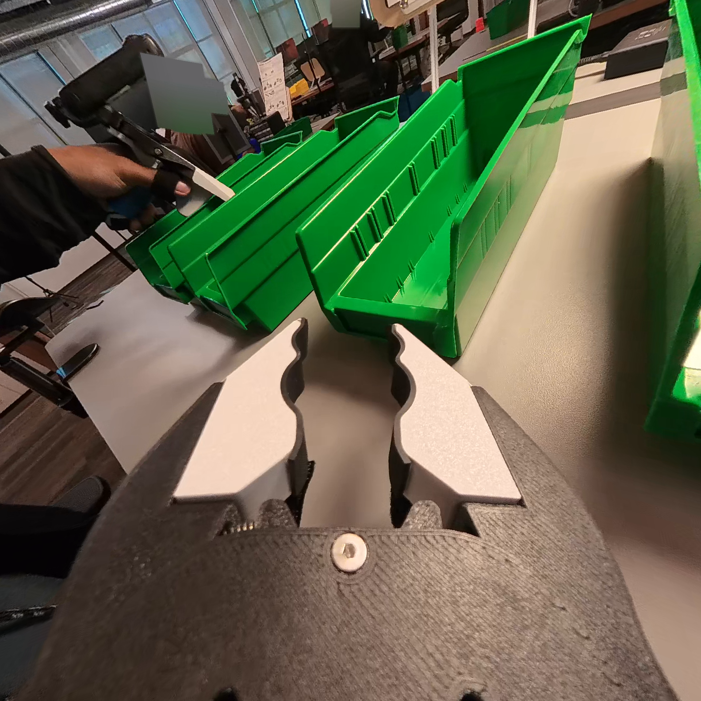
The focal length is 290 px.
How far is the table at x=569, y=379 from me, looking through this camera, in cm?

Maybe 16.4 cm.

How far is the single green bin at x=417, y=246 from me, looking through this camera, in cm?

Maybe 28.1 cm.

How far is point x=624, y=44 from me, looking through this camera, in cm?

Maybe 35.9 cm.

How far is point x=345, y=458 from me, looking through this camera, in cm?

Maybe 18.7 cm.

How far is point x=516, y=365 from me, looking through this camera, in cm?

Maybe 18.2 cm.

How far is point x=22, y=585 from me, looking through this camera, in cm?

Maybe 24.0 cm.

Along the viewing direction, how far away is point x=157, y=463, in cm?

Roughly 6.8 cm.

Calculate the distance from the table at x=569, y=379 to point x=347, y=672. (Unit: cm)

Around 17.7 cm, point to point.

